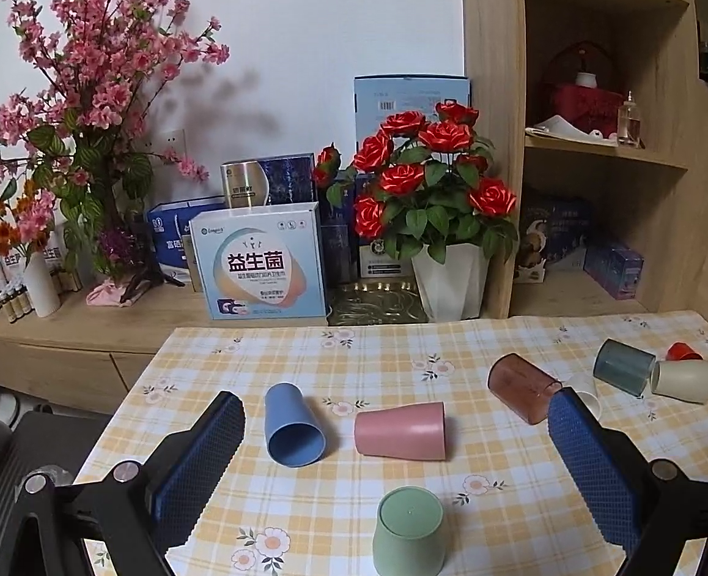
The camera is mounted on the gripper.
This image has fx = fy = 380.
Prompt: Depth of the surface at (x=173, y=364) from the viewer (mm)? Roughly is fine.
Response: It's about 636 mm away.

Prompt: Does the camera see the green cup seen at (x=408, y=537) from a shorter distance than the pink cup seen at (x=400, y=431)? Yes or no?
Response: yes

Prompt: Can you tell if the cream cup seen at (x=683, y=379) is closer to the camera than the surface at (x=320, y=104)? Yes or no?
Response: yes

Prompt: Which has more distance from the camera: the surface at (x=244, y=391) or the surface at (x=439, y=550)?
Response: The surface at (x=244, y=391) is more distant.

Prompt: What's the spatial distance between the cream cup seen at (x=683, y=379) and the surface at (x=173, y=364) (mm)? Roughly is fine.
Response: 872 mm

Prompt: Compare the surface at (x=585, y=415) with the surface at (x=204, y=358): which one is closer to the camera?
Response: That would be the surface at (x=585, y=415).

